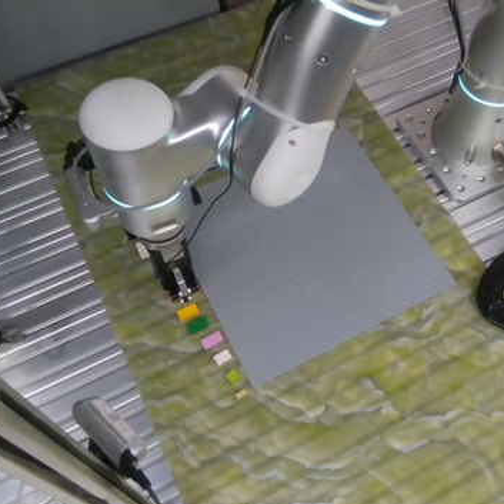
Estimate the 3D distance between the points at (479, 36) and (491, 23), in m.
0.038
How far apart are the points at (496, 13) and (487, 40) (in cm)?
4.7
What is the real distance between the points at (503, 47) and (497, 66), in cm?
3.5
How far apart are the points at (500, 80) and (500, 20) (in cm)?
10.4
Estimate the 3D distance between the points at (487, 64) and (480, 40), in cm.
3.8
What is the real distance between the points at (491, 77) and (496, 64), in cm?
2.7
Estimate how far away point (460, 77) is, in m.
1.095
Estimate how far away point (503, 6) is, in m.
0.926
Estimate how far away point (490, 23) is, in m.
0.974
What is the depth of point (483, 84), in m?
1.051
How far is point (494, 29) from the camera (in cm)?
97.0
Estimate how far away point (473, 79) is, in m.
1.058
